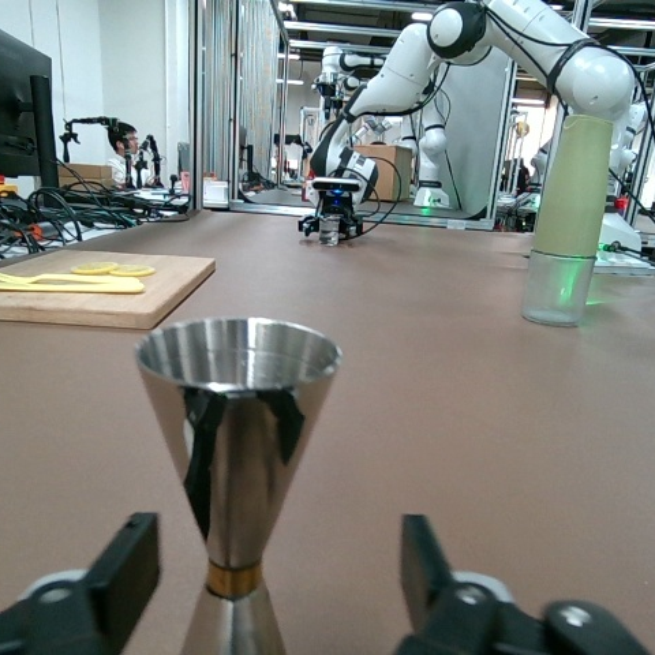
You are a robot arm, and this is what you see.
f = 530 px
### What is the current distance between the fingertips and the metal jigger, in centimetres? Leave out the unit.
7.3

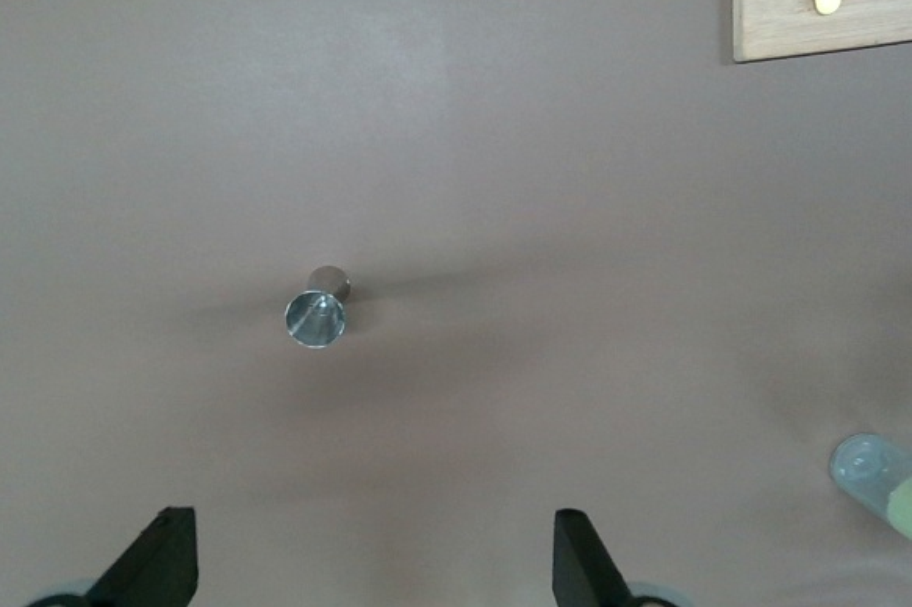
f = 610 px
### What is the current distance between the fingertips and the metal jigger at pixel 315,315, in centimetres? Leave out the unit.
34.0

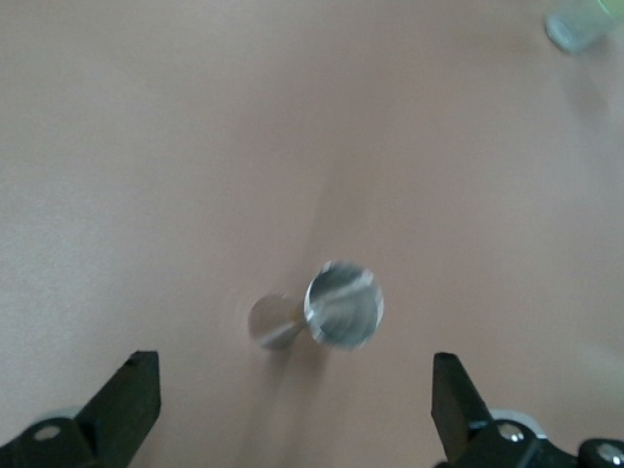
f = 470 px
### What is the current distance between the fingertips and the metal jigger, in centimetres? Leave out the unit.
12.2

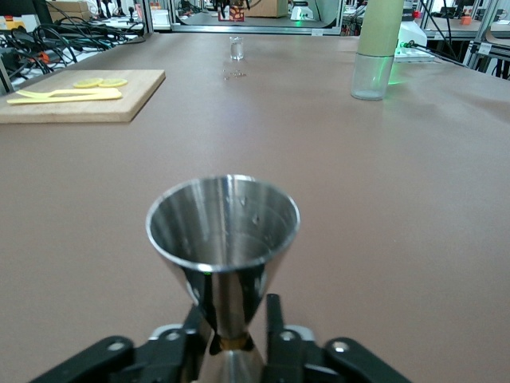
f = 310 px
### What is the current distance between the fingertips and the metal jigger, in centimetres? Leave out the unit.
5.8

